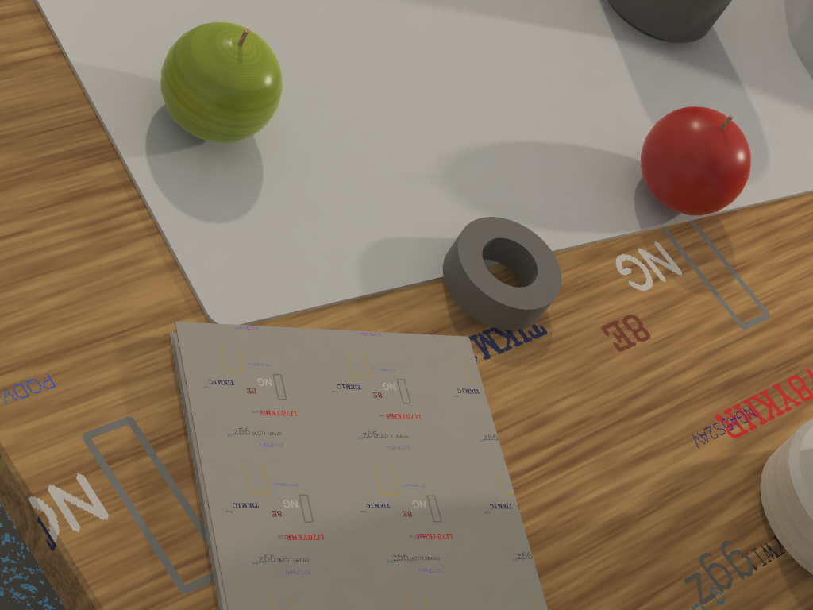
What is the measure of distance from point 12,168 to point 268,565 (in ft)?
0.78

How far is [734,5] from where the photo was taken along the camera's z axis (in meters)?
1.19

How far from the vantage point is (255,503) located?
31.35 inches

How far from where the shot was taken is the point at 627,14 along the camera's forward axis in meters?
1.12

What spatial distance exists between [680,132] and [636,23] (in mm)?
142

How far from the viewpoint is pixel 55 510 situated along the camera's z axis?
76.5 cm

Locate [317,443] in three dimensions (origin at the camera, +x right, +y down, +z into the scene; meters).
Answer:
(-0.041, 0.064, 0.830)

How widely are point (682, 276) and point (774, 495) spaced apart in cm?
15.1

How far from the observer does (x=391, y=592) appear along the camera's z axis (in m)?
0.80

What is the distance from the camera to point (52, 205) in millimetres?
863

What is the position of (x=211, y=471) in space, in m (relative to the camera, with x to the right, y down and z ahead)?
(-0.086, 0.074, 0.797)

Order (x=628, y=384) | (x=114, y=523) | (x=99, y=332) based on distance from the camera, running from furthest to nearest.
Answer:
(x=628, y=384) → (x=99, y=332) → (x=114, y=523)

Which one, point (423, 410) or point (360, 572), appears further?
point (423, 410)

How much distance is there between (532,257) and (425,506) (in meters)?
0.17

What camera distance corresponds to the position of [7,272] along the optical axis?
0.83 m

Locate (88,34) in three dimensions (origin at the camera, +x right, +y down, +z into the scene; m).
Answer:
(-0.166, -0.141, 0.937)

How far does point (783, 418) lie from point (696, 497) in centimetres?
9.1

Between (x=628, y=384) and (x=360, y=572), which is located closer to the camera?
(x=360, y=572)

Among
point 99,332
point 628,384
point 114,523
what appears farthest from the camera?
point 628,384

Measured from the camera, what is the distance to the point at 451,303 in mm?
931

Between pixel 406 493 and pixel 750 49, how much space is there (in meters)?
0.48

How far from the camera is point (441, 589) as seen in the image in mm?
809

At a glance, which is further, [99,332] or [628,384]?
[628,384]
